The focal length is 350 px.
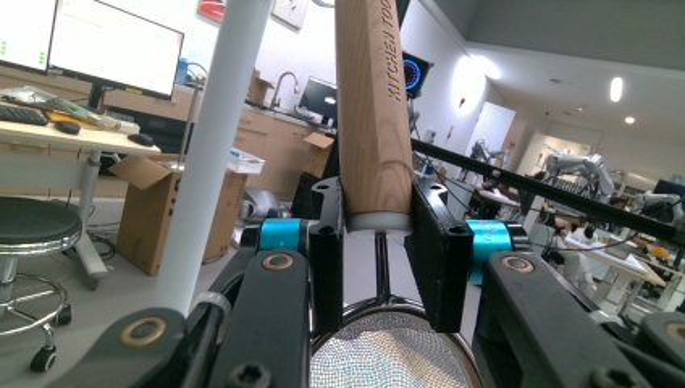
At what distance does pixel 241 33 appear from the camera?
0.15 m

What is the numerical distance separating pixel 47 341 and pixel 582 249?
2973 mm

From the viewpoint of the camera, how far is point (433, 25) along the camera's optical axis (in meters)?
4.88

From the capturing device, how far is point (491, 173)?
41.44 inches

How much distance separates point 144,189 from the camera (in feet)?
5.22

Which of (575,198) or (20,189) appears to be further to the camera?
(20,189)

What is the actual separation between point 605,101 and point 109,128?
584.1cm

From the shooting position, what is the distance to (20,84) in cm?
150.6

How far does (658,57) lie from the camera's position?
4286 millimetres

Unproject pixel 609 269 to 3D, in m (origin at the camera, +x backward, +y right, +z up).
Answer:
(-2.610, 2.024, -0.575)

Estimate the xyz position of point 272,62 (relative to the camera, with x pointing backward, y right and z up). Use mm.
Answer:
(-3114, -614, 1165)

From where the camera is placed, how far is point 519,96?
17.446 feet

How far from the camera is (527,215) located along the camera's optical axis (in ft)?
10.80

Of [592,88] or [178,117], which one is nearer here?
[178,117]

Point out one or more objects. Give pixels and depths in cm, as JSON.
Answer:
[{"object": "white pole", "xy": [214, 146], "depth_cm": 16.3}, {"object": "strainer", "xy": [374, 128], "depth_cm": 11.2}]

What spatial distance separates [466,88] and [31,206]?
5672mm

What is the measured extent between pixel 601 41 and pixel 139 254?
5.74 meters

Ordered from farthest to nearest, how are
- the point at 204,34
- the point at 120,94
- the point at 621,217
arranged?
the point at 204,34
the point at 120,94
the point at 621,217
